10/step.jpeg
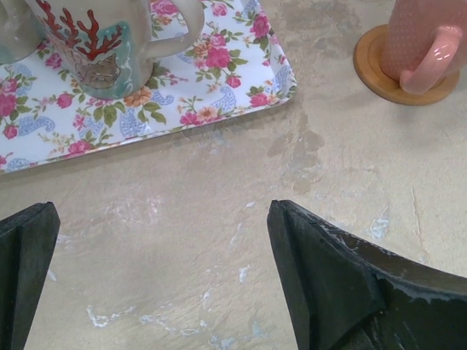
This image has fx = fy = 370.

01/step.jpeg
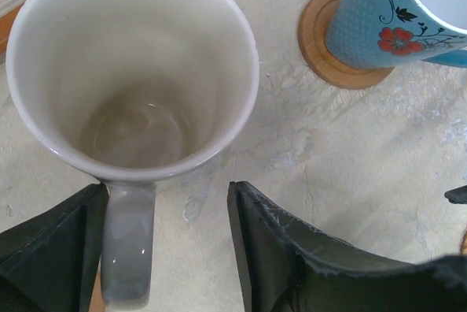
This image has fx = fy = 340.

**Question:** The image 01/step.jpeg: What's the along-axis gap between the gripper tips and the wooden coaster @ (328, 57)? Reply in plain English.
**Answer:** Around 15.0 centimetres to go.

